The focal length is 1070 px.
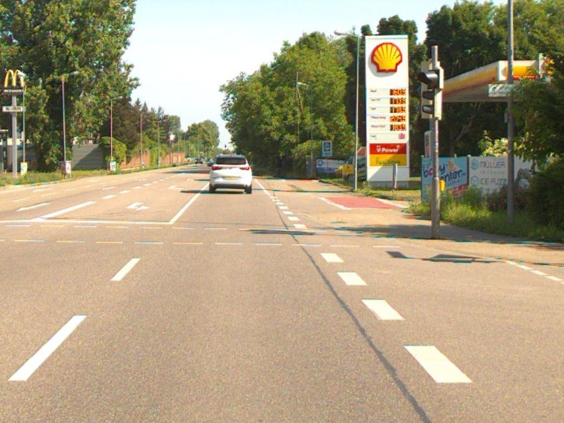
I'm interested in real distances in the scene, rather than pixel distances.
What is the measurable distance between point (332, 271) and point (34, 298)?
15.2 feet

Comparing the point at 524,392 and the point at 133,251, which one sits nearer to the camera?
the point at 524,392

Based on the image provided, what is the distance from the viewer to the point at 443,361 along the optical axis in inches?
325

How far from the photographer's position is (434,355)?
330 inches

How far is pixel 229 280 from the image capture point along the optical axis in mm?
13406

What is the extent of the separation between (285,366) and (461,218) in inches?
724

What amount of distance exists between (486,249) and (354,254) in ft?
8.70

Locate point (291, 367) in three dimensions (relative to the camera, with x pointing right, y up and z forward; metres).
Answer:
(0.07, -1.09, 7.95)

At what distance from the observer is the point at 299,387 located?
7.14 meters

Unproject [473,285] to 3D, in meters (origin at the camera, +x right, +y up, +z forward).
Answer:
(2.33, -0.86, 13.22)

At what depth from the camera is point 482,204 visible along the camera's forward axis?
91.5 ft

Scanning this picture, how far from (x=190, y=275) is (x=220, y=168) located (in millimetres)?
30801

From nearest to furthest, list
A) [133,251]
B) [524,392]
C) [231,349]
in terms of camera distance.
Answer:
[524,392] < [231,349] < [133,251]

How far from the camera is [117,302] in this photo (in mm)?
11406

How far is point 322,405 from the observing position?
6738 mm

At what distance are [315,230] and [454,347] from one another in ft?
47.0

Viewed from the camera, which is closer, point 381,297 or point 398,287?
point 381,297

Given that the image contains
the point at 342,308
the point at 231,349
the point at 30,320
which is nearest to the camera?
the point at 231,349

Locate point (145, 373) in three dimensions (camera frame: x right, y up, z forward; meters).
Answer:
(-0.97, -1.10, 7.63)

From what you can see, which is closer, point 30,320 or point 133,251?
point 30,320

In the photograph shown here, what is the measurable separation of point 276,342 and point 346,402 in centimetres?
240

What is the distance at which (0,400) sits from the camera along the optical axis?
262 inches

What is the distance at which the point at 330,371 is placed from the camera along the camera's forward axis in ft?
25.3
